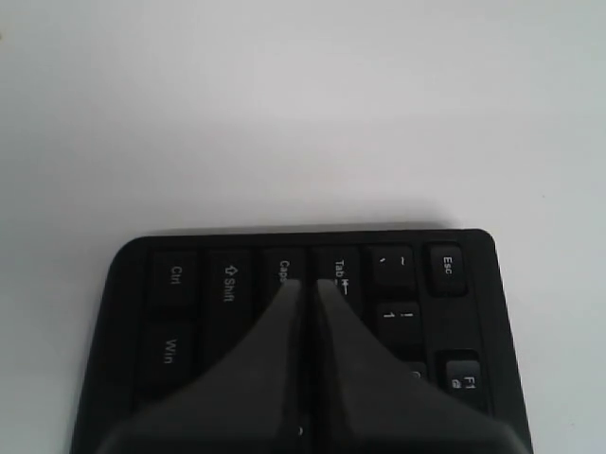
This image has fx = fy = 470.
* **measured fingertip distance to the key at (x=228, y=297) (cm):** 4.6
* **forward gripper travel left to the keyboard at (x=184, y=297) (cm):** 3.6
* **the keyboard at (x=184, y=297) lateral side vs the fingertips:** left
